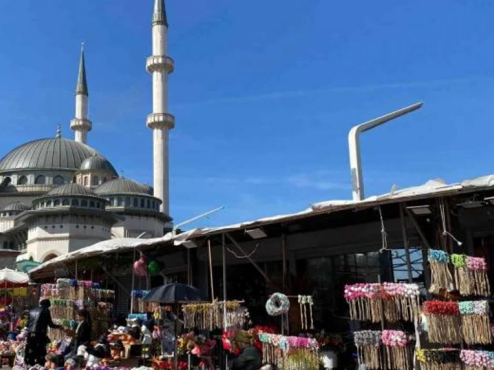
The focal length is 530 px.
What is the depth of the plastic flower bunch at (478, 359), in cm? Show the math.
Opposite edges: (459, 356), (492, 359)
True size ≈ 33.0 cm
Size in pixels = √((492 − 459)² + (359 − 356)²) = 33 px
Depth = focal length × true size ÷ size in pixels = 530 × 33.0 ÷ 33 = 530.0 cm
